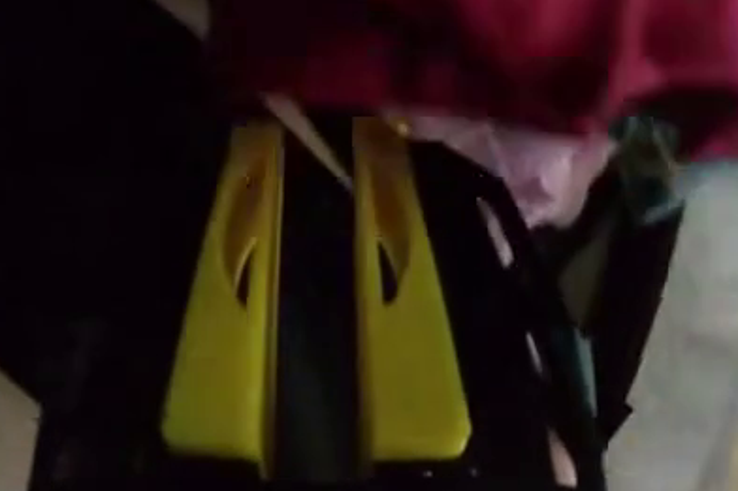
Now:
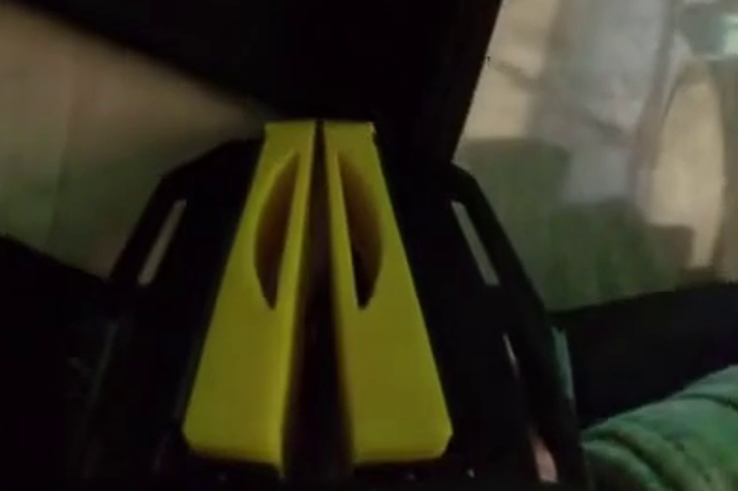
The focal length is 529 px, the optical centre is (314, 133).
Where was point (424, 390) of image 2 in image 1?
on the gripper
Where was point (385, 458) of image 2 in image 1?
on the gripper
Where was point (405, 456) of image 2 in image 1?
on the gripper
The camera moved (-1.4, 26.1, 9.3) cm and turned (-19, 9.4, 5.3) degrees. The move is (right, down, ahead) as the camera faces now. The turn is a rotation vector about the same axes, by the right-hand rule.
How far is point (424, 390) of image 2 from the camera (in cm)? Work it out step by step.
In image 1: it moves with the camera, so can't triangulate
Depth ≈ 6.3 cm
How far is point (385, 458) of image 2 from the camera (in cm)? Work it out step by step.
In image 1: it moves with the camera, so can't triangulate
Depth ≈ 5.8 cm
